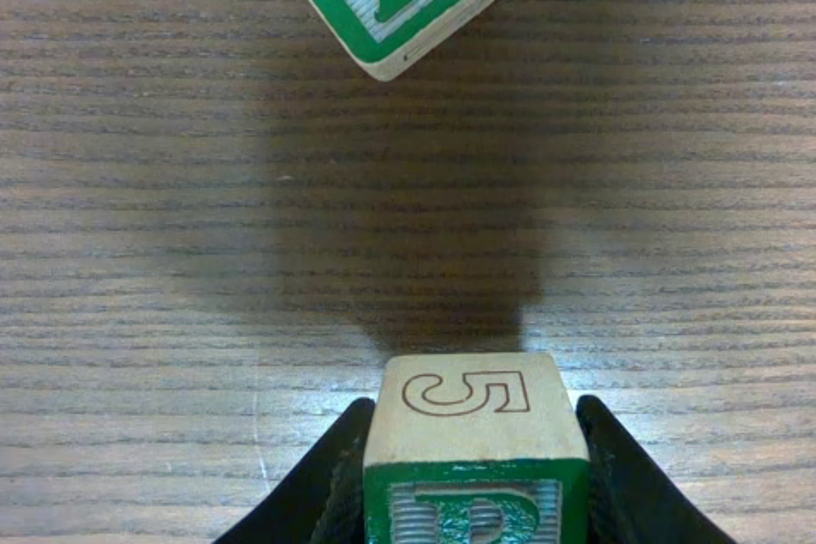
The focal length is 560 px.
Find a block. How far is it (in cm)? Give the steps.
Pixel: (474, 457)
Edges: (366, 449), (585, 449)
Size in pixels = 585 - 366 = 219 px
True size ≈ 3.0 cm
Depth = focal length × true size / size in pixels = 560 × 3.0 / 219 = 7.7 cm
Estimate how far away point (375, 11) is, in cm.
7.6
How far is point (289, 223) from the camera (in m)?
0.111
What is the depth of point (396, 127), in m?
0.109
